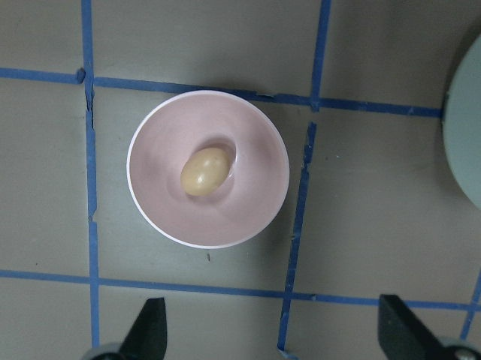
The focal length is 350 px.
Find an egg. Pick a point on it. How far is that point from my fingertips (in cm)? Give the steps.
Where the fingertips would meet: pixel (269, 305), depth ≈ 16.0 cm
Egg: pixel (206, 170), depth ≈ 35.1 cm
Ahead = object depth − fingertip depth = 35.1 − 16.0 = 19.1 cm
Right of the fingertips ≈ -5.0 cm
Down from the fingertips ≈ -6.7 cm
Distance = √(ahead² + right² + down²) = √(19.1² + (-5.0)² + (-6.7)²) = 20.8 cm
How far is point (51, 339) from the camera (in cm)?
45.3
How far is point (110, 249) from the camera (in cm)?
41.8
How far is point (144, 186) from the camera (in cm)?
34.1
